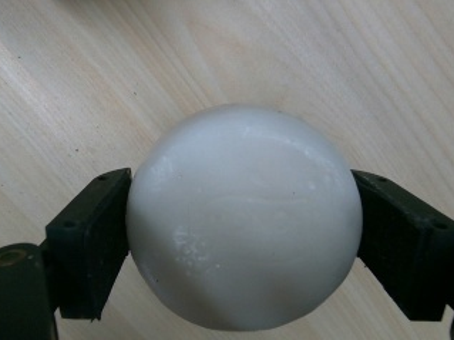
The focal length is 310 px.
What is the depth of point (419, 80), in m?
0.166
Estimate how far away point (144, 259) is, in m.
0.079
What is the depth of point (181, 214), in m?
0.074
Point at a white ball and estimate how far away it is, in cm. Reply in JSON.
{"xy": [244, 218], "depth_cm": 7.3}
